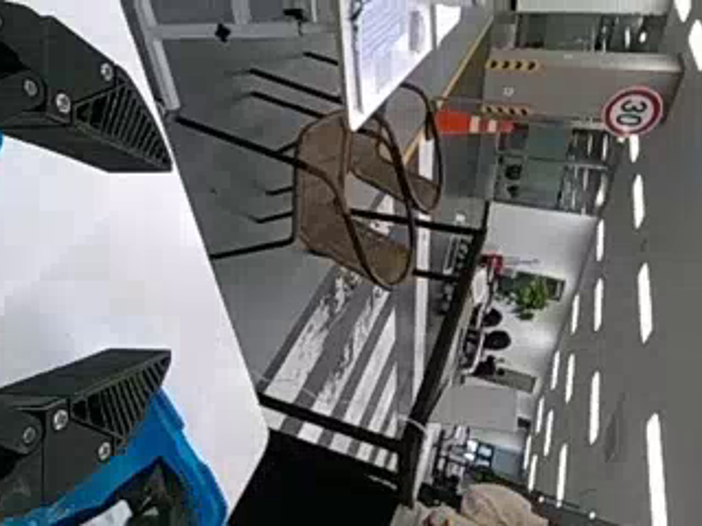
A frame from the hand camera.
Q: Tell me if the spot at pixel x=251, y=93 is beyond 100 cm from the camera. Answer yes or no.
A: yes
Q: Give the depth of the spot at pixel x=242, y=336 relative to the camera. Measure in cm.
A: Estimated at 220.0 cm.
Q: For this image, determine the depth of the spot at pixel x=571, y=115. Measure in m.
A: About 7.632 m.
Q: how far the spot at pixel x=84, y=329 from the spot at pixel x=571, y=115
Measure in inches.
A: I get 333.0 in.
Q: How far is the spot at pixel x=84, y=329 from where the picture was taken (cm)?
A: Around 43.5 cm.
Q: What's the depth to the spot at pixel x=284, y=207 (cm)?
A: Estimated at 232.3 cm.
